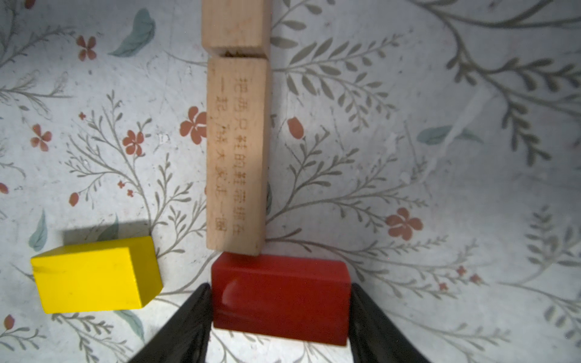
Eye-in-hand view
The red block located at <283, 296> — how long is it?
57 mm.
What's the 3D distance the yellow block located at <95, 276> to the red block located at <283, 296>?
93 mm.
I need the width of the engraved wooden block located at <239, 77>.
25 mm.
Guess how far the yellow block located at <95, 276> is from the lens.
100 mm.
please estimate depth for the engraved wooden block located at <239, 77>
80 mm.
